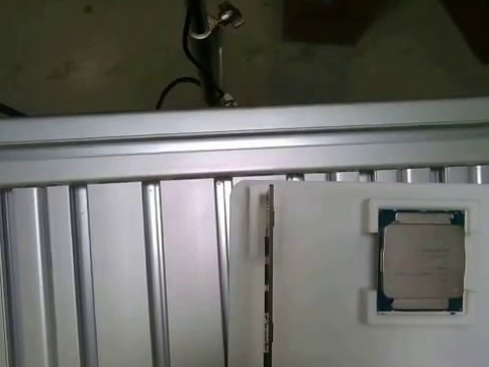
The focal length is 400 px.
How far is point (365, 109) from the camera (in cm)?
22.0
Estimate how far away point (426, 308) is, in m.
0.20
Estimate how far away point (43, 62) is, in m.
1.07
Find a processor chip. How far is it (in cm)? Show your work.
Position in the image: (420, 276)
Opposite edges: (421, 210), (421, 310)
Span in pixels = 310 - 210 = 100 px
Physical span ~ 5.1 cm
Depth = focal length * physical span / span in pixels = 400 * 5.1 / 100 = 20.4 cm
